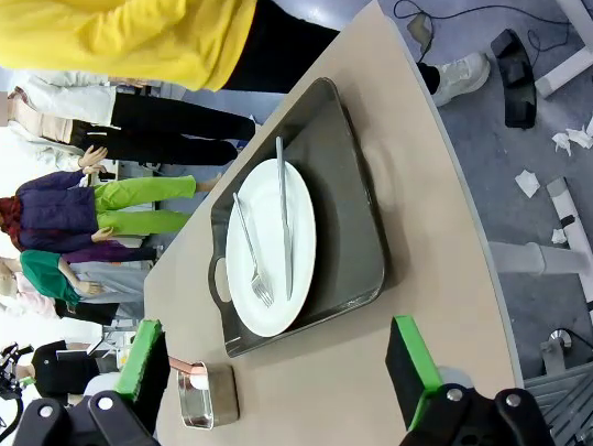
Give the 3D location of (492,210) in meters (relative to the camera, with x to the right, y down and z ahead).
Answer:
(0.661, -0.041, 1.234)

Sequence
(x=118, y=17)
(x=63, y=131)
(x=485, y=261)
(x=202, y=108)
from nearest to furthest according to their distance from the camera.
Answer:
(x=485, y=261) < (x=118, y=17) < (x=63, y=131) < (x=202, y=108)

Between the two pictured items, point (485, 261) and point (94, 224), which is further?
point (94, 224)

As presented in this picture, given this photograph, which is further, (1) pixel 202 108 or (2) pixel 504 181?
(1) pixel 202 108

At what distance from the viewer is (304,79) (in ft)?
1.904

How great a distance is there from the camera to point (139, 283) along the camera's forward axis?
2697 mm

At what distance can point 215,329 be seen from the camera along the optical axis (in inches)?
30.33

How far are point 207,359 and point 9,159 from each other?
16.454 ft

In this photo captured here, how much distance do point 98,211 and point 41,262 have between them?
56.4 centimetres

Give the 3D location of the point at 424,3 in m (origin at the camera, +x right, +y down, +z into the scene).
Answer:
(0.555, -0.941, 1.478)

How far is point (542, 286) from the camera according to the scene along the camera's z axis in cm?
106.8

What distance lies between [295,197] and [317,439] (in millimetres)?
326

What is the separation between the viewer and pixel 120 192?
2.618m

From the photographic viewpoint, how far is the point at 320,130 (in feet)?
1.719

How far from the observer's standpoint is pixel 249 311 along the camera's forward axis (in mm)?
616

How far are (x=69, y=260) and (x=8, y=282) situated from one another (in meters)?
0.477

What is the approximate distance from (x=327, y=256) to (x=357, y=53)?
0.263m

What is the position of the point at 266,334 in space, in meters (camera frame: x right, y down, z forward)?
(-0.042, 0.160, 0.557)

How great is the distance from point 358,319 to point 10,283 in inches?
102.92

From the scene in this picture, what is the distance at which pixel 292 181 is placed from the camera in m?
0.540

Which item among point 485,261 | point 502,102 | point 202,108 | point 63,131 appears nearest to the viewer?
point 485,261

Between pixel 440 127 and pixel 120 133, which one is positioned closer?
pixel 440 127

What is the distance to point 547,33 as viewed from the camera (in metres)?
1.030
